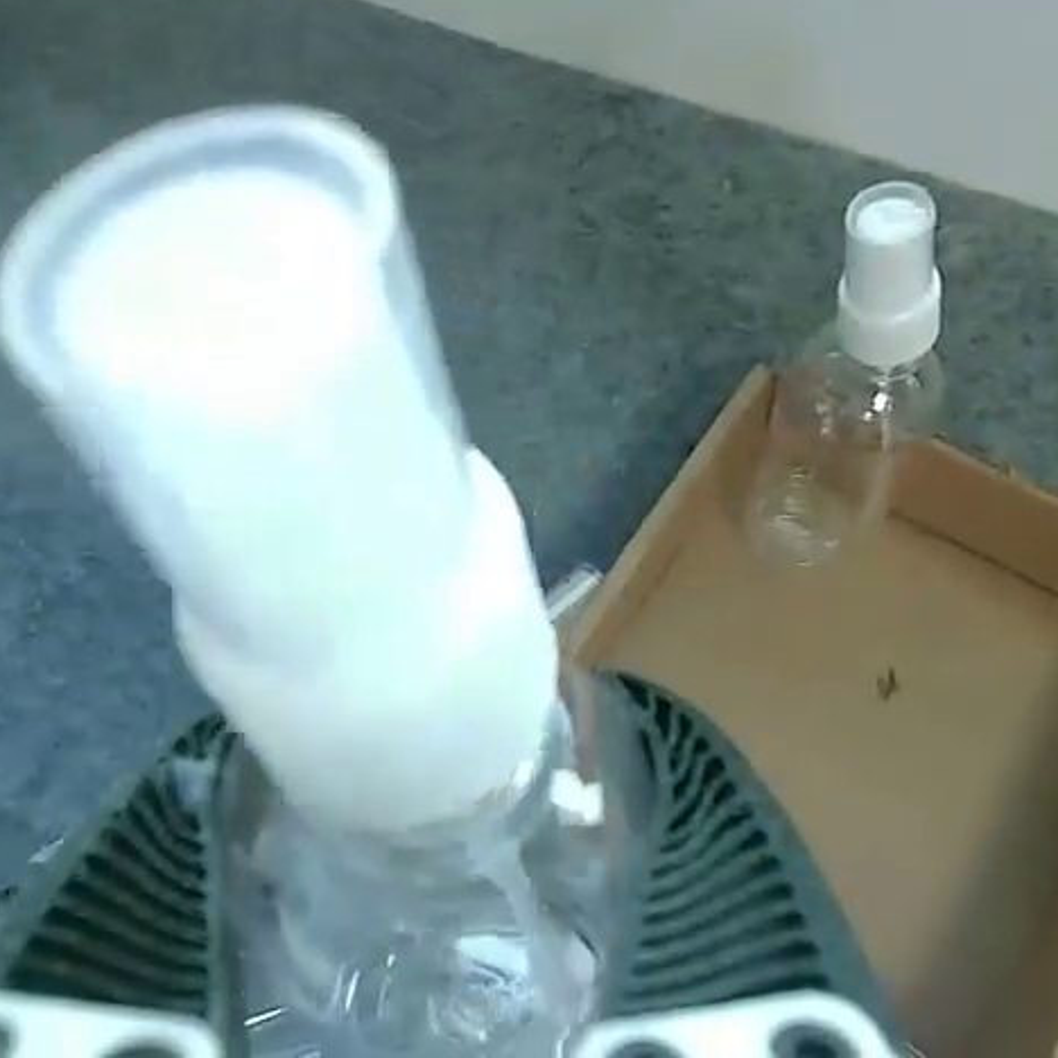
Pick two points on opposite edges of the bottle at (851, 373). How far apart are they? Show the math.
True span ≈ 3.7 cm
Edges: (798, 354), (938, 406)
Apparent span = √((938 − 798)² + (406 − 354)²) = 149 px
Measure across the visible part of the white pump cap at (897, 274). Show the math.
True span ≈ 2.1 cm
Edges: (844, 274), (939, 274)
Apparent span = 939 − 844 = 95 px
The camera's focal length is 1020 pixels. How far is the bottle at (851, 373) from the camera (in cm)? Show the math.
Distance = focal length × true span / apparent span = 1020 × 3.7 / 149 = 25.3 cm
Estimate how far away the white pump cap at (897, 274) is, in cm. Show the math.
Distance = focal length × true span / apparent span = 1020 × 2.1 / 95 = 22.5 cm
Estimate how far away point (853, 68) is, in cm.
38.9
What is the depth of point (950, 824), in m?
0.291
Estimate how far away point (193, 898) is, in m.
0.087
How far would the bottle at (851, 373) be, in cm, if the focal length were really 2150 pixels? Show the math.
Distance = focal length × true span / apparent span = 2150 × 3.7 / 149 = 53.4 cm
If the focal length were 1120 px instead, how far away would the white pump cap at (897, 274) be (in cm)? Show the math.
Distance = focal length × true span / apparent span = 1120 × 2.1 / 95 = 24.8 cm
